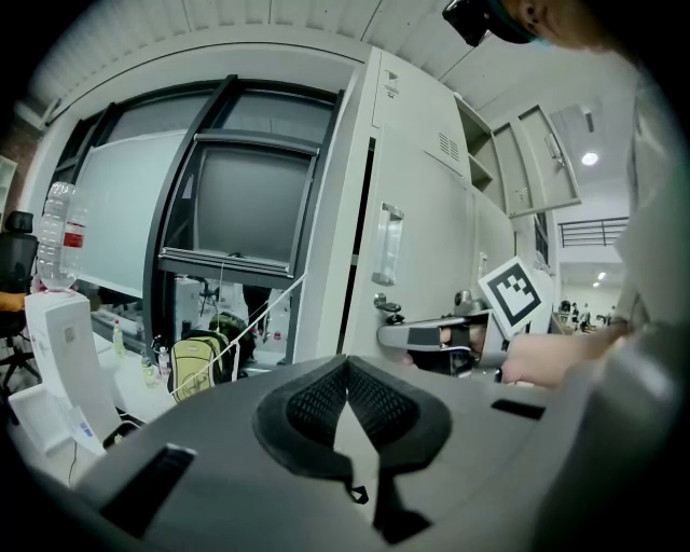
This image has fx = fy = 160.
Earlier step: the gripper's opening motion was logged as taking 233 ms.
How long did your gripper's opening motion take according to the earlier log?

The log says the opening motion took 233 ms.

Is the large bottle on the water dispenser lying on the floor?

No, it is standing upright on top of the dispenser.

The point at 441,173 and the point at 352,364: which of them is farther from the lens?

The point at 441,173

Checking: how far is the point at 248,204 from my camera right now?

91.0 cm

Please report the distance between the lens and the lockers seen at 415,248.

26.4 cm

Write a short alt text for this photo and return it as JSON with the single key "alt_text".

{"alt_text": "Fisheye view from a gripper facing a pale metal cabinet, with windows, a water dispenser and a backpack to the left."}

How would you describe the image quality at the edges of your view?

Dark corners with strong fisheye distortion.

